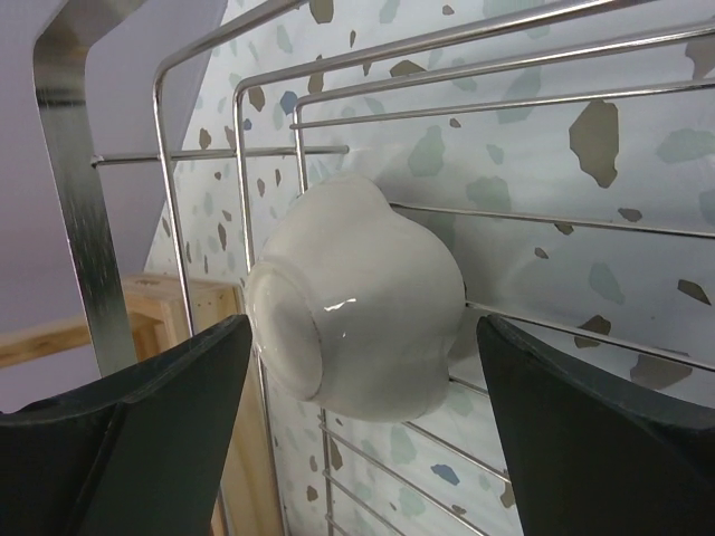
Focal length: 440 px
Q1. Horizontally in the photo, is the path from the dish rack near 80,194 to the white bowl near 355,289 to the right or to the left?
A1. Right

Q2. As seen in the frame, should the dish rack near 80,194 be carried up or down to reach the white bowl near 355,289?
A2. Down

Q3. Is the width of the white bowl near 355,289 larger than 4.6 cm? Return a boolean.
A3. True

